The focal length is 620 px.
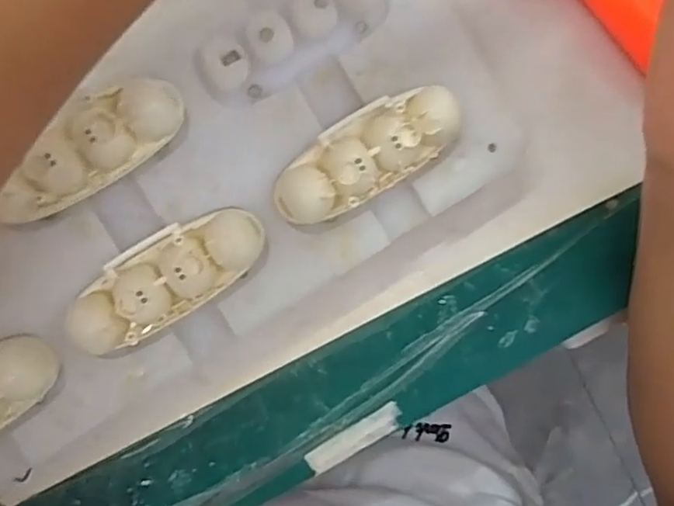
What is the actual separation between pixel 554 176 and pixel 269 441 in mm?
141

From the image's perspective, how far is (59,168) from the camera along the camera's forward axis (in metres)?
0.177

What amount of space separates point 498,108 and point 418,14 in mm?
41

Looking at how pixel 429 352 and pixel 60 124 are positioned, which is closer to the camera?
pixel 60 124

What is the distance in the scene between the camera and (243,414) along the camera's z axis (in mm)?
220

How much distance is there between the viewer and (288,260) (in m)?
0.200

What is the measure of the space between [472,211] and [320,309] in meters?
0.066

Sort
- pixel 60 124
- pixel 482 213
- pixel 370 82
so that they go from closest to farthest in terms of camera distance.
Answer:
1. pixel 60 124
2. pixel 370 82
3. pixel 482 213

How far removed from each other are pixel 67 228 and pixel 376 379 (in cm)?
11.7

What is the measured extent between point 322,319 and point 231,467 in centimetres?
6.2

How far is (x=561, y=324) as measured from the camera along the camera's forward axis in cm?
23.5

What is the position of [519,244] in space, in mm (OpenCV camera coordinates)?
(67, -3, 228)

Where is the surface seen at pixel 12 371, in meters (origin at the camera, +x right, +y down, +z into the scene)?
(-0.093, 0.034, 0.179)

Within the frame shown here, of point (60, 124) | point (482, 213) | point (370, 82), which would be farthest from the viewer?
point (482, 213)

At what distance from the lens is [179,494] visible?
0.220 metres

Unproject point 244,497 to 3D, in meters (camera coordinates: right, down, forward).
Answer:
(-0.033, 0.088, 0.223)

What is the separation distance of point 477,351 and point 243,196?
0.340 feet

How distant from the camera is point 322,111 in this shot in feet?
0.661

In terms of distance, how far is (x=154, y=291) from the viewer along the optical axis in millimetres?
183

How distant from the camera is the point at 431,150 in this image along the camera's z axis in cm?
20.0

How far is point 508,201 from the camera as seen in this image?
22.6 cm

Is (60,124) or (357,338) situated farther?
(357,338)

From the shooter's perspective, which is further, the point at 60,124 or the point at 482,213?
the point at 482,213
